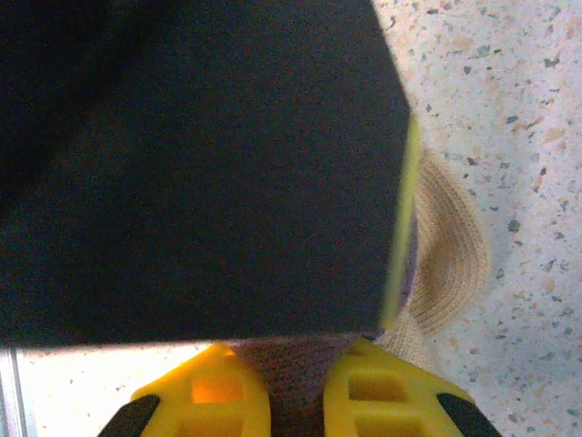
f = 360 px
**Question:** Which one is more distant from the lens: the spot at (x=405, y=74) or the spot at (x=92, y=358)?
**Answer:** the spot at (x=92, y=358)

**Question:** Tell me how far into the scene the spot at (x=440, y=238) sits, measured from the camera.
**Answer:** 10.8 cm

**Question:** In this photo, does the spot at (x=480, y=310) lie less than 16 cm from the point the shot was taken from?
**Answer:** yes

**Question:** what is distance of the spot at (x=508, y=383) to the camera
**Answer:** 11.3 cm

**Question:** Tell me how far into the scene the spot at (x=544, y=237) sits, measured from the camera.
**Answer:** 10.4 cm

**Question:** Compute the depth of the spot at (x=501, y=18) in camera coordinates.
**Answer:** 9.8 cm

